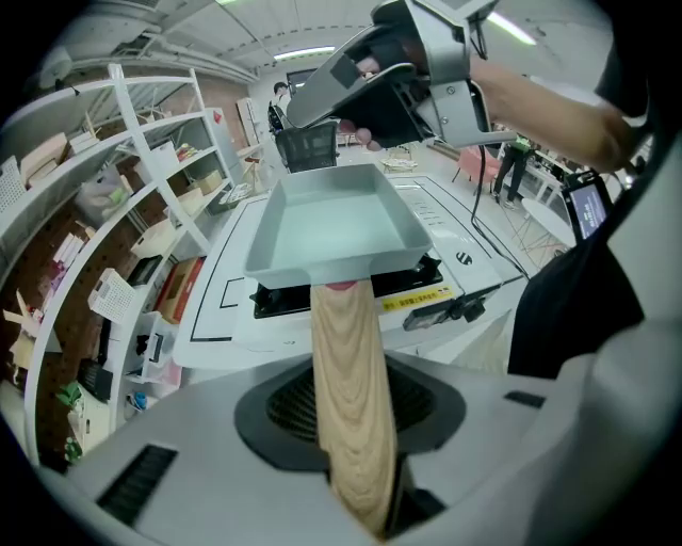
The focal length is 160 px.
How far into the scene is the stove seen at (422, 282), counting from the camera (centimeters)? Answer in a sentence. The camera is 16.9 cm from the stove seen at (422, 282).
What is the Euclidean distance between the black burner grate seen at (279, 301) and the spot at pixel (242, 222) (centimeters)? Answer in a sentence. They're about 43.0 cm apart.
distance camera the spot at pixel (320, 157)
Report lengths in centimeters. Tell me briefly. Around 136.2 cm.
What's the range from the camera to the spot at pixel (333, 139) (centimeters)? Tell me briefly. Roughly 123.4 cm from the viewpoint.
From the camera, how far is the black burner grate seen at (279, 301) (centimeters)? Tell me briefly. 16.6 cm, roughly.
